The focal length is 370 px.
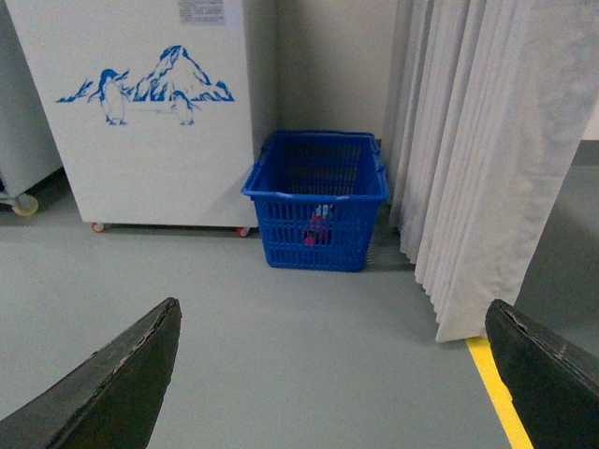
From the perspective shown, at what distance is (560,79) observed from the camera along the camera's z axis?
506 mm

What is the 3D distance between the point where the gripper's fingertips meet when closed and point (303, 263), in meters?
0.898

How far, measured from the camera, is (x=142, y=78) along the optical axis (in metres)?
0.883

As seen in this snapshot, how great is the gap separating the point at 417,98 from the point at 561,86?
410mm

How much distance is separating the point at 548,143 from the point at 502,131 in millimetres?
72

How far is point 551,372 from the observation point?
7.7cm

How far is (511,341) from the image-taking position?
8.8cm

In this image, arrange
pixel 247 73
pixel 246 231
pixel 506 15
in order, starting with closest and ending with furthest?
pixel 506 15, pixel 247 73, pixel 246 231

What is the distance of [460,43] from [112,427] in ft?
2.596

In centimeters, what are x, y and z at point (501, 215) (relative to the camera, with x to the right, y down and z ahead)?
(33.6, -2.2, 61.9)

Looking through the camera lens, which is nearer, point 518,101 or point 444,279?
point 518,101

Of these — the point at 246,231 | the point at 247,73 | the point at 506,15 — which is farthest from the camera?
the point at 246,231

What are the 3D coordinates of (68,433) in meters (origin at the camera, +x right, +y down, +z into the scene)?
(-0.038, 0.033, 0.060)

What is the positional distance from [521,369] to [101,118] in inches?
42.08

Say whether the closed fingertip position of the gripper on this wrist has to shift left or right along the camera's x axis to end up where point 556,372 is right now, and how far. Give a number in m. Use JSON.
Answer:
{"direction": "right", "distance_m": 0.045}

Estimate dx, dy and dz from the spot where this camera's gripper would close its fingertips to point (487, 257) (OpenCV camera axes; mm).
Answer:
(327, 29, 563)

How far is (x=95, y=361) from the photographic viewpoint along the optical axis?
0.247 ft

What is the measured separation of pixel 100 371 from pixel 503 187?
0.644 m

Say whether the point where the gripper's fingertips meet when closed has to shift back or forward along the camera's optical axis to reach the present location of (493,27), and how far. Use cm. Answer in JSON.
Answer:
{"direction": "forward", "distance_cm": 46.2}

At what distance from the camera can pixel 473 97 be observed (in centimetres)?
62.7

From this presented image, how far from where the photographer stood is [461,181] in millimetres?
680

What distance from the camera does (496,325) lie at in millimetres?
95

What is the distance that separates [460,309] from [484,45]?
18.66 inches

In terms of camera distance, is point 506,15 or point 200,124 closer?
point 506,15

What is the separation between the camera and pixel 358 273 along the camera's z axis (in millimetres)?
999

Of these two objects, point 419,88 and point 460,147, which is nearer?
point 460,147

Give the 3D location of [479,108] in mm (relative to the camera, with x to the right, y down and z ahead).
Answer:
(293, -196, 603)
